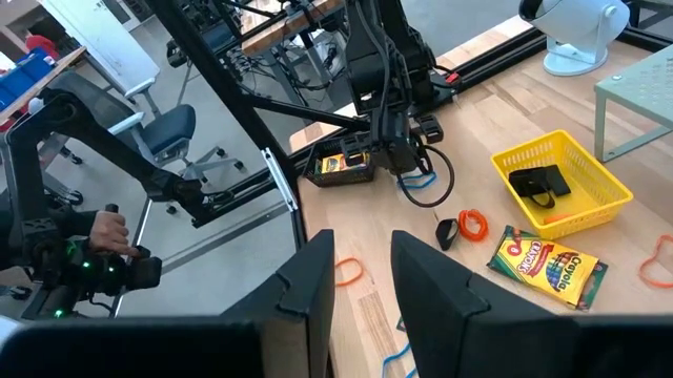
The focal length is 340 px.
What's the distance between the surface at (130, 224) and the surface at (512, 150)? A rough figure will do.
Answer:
3.1 m
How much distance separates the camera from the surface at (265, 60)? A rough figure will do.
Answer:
1.9 m
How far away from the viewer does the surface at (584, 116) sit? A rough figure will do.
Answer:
0.6 m
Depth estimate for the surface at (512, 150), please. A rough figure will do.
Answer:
0.5 m
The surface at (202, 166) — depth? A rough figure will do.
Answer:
2.7 m
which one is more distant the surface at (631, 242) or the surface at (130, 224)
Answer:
The surface at (130, 224)
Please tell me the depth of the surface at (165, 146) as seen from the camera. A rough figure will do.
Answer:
2.3 m
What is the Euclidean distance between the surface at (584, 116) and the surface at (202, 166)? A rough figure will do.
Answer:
2.6 m
